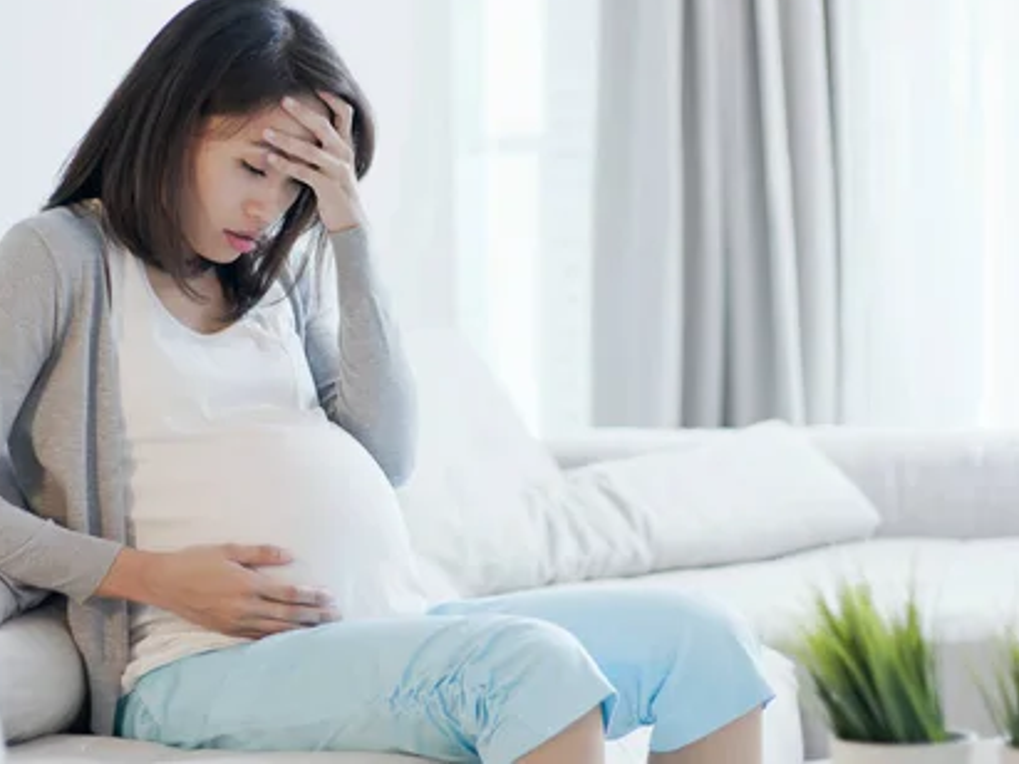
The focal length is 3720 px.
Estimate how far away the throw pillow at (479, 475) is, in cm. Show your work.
Opposite edges: (477, 353), (467, 591)
Actual size ≈ 28.9 cm
Size in the image = √((477 - 467)² + (591 - 353)²) = 238 px
Distance = focal length · actual size / size in the image = 3720 · 28.9 / 238 = 451.7 cm
